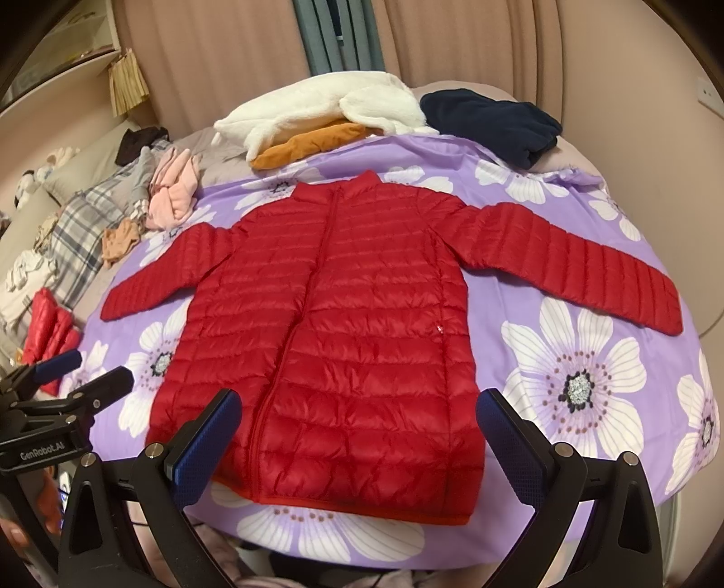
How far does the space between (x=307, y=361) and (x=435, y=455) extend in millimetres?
154

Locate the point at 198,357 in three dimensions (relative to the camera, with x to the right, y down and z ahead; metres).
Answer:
(-0.214, 0.063, 0.321)

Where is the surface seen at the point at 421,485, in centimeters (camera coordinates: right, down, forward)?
(4.9, 14.3, 19.1)

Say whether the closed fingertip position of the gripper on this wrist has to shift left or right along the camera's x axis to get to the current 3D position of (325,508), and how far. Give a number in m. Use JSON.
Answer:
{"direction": "left", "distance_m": 0.031}

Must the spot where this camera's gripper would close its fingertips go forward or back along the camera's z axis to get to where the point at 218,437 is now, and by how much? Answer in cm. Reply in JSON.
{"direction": "back", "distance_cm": 4.3}

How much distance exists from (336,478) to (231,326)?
0.763ft

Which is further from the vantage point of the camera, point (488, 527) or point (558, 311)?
point (558, 311)

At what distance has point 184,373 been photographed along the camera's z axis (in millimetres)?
309

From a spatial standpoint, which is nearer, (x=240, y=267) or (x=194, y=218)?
(x=240, y=267)

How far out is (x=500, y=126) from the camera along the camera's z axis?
0.441m

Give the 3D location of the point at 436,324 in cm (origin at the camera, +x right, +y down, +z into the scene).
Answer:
(8.1, 1.6, 29.5)

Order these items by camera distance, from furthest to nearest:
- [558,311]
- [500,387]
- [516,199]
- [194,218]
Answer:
[194,218] > [516,199] > [558,311] > [500,387]

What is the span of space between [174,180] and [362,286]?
73.5 centimetres

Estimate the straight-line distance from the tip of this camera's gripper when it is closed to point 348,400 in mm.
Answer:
133

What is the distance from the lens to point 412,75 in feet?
3.120

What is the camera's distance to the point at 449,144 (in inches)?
20.35

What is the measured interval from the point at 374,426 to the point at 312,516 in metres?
0.111

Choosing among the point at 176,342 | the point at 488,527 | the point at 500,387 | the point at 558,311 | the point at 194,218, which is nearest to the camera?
the point at 488,527

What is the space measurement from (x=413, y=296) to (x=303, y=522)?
0.891 feet

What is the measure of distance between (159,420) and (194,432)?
0.306 meters

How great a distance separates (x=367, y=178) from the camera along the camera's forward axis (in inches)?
22.61

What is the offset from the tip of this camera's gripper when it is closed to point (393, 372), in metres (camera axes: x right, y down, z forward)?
(0.030, 0.024, 0.138)

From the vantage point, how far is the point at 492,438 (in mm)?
93

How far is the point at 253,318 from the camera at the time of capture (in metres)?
0.335

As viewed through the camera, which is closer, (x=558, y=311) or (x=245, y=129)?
(x=558, y=311)

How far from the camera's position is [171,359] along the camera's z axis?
13.90 inches

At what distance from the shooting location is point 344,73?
1.813 ft
